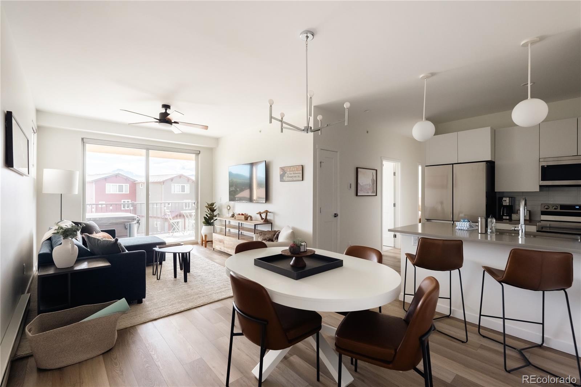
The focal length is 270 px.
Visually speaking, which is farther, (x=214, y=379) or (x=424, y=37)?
(x=424, y=37)

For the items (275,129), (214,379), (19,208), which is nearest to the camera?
(214,379)

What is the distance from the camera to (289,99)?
13.2 feet

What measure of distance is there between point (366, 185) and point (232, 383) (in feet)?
13.8

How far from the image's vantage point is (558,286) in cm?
202

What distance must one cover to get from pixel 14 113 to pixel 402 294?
453 cm

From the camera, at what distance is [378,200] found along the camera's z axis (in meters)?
5.66

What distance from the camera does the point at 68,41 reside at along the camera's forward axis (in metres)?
2.48

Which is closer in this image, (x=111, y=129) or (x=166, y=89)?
(x=166, y=89)

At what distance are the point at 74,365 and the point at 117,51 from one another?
9.08 feet

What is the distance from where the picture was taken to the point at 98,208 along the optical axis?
5.58 metres

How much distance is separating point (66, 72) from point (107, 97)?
0.83 m

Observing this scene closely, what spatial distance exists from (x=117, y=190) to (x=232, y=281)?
5374 millimetres

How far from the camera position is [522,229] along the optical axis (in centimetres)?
271

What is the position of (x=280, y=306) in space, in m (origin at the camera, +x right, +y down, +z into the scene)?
(-0.07, 0.82, 1.97)

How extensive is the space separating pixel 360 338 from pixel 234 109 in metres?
3.99

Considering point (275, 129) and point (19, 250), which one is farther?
point (275, 129)

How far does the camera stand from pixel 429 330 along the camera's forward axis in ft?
4.72

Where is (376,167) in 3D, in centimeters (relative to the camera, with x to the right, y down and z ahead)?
(177, -54, 558)

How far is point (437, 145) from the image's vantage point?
4.71 m

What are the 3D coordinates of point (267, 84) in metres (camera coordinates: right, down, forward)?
(-0.30, -1.39, 3.47)

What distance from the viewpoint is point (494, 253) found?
265 centimetres

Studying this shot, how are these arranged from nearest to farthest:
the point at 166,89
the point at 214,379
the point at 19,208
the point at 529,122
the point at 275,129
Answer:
1. the point at 214,379
2. the point at 529,122
3. the point at 19,208
4. the point at 166,89
5. the point at 275,129
